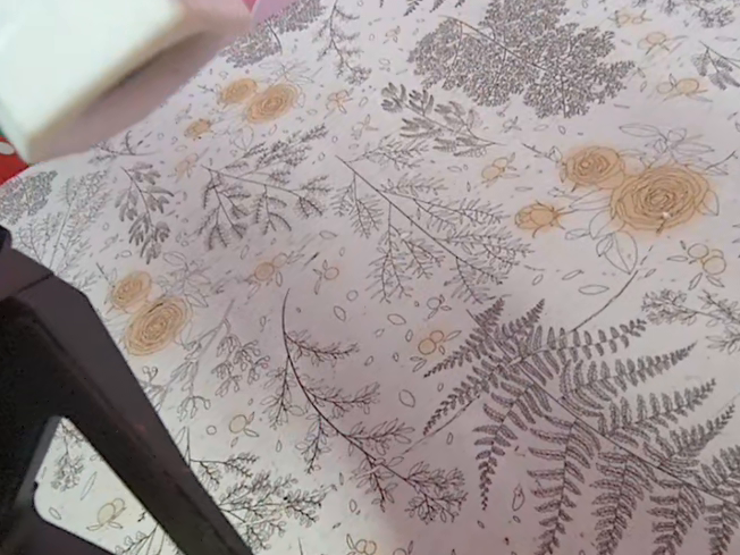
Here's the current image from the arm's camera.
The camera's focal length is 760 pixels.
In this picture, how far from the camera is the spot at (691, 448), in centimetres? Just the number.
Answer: 26
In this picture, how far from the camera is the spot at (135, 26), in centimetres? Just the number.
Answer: 9
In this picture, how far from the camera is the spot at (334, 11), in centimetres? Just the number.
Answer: 59
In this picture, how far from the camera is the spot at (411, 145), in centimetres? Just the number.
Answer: 45
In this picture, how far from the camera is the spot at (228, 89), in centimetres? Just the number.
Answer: 57
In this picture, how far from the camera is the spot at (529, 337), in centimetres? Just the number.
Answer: 32
